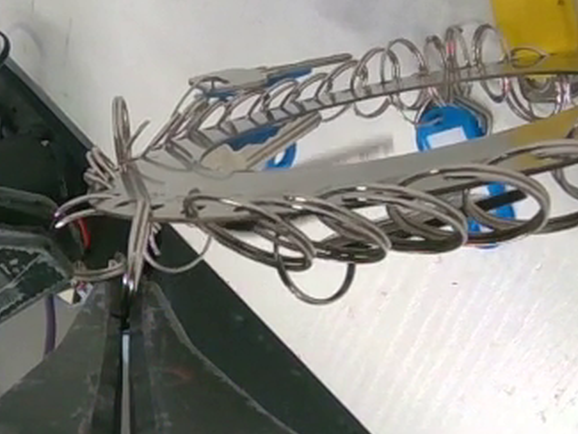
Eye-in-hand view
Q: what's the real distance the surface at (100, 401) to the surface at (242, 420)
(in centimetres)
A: 1.7 cm
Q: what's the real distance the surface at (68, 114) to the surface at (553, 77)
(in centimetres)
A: 29.3 cm
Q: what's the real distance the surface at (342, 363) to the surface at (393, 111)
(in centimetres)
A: 11.6 cm
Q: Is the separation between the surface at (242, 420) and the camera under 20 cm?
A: yep
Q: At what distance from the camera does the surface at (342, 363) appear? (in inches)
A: 13.2 in
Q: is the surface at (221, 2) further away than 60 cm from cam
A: nope
